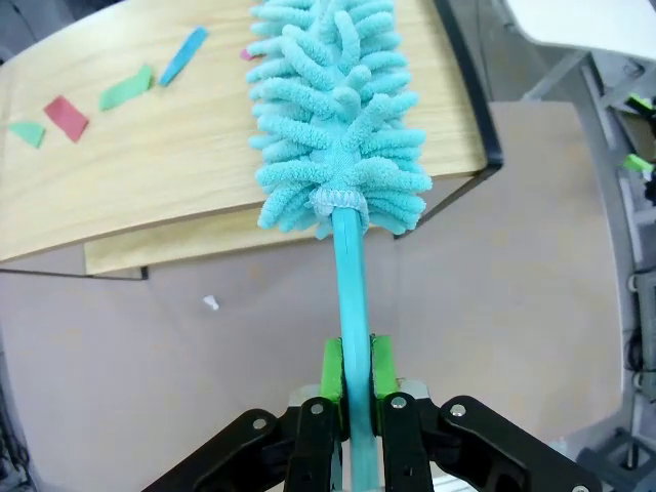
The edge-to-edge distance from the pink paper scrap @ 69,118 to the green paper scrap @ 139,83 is 0.5 inches.
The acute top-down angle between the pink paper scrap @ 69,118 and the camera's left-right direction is 38°.
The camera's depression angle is 85°.
